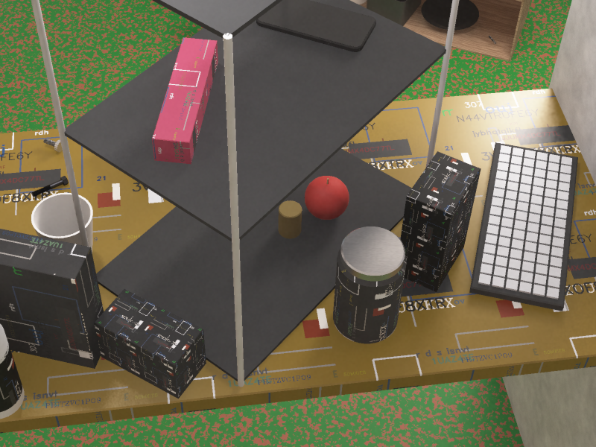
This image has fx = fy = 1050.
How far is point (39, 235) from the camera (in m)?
1.418
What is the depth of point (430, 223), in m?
1.384
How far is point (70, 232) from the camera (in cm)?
150.3
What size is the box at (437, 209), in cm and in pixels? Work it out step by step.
Real size ≈ 18.9 cm
Endpoints: (421, 284), (449, 156)
Size in pixels = sqrt((449 - 421)^2 + (284 - 156)^2) = 131 px
